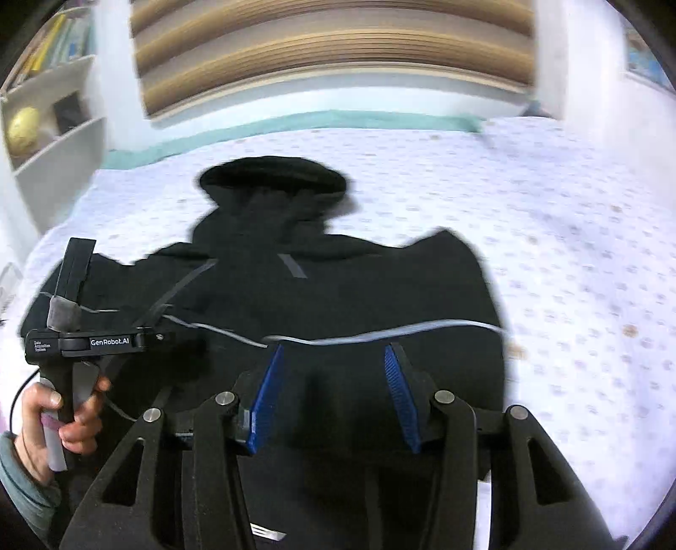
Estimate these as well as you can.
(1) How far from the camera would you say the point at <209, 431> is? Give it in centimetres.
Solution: 6.0 centimetres.
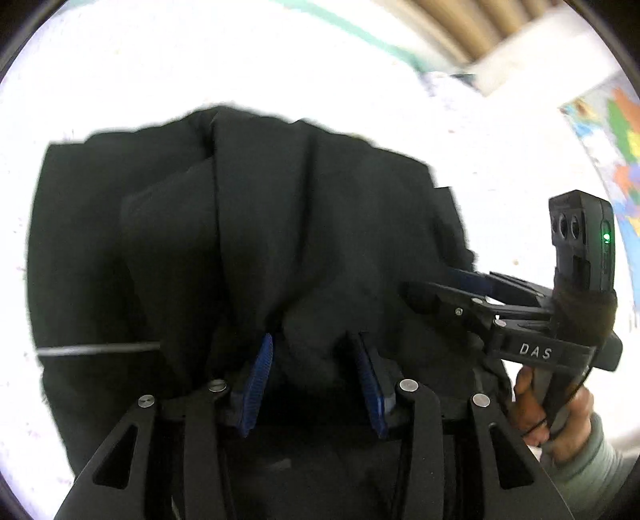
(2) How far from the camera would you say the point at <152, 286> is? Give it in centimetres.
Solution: 10.9 centimetres.
